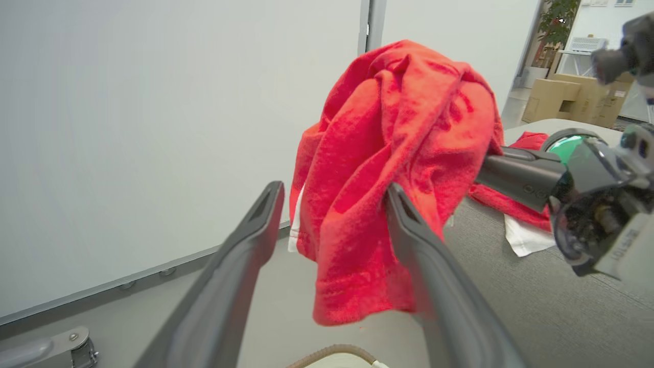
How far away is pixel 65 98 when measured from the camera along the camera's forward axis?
39.2 centimetres

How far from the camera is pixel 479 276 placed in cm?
41.5

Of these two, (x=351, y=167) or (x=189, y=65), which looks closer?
(x=351, y=167)

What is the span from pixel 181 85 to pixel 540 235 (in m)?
0.675

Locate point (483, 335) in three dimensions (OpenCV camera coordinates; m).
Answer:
(0.033, 0.034, 0.051)

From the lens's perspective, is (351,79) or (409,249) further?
(351,79)

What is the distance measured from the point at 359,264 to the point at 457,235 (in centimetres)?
41.0

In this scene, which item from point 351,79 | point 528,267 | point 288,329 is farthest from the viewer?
point 288,329

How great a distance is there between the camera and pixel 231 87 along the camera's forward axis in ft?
1.764

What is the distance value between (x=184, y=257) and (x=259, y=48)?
21.42 inches

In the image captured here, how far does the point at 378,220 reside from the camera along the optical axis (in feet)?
0.335

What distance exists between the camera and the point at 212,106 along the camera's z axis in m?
0.531

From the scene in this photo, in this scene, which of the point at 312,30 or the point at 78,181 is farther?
the point at 312,30

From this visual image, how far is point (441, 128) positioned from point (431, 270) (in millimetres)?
66

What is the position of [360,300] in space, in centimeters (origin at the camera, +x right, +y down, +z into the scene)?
(1.4, 5.4, 10.6)

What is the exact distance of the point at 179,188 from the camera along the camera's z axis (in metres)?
0.558

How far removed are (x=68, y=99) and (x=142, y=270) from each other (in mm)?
403

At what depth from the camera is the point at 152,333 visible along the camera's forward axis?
1.747 ft

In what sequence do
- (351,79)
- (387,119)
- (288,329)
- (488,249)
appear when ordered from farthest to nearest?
1. (288,329)
2. (488,249)
3. (351,79)
4. (387,119)

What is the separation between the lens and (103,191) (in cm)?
47.6

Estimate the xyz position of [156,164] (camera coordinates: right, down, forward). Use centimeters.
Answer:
(-35.7, -2.3, 51.3)

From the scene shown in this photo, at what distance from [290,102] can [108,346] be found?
0.682 m

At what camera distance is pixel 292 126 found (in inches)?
26.03
